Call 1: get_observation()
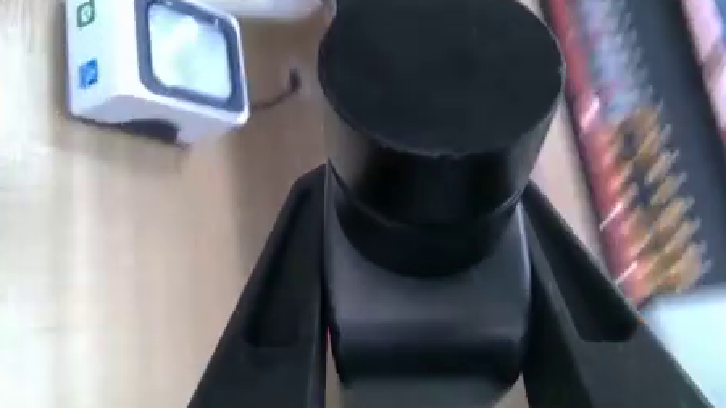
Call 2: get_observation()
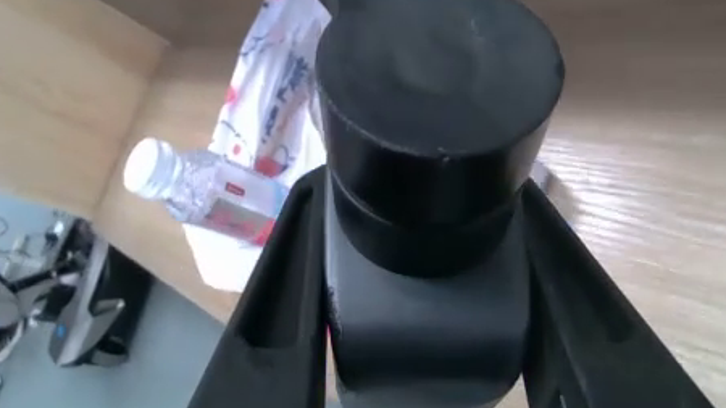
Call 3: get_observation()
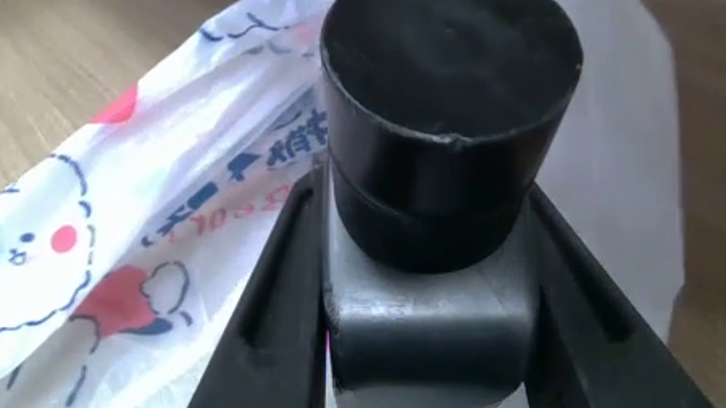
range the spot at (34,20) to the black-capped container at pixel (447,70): 50.7 cm
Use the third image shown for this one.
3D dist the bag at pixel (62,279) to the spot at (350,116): 18.1 cm
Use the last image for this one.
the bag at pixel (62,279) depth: 19.9 cm
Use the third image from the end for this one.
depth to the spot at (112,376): 33.5 cm
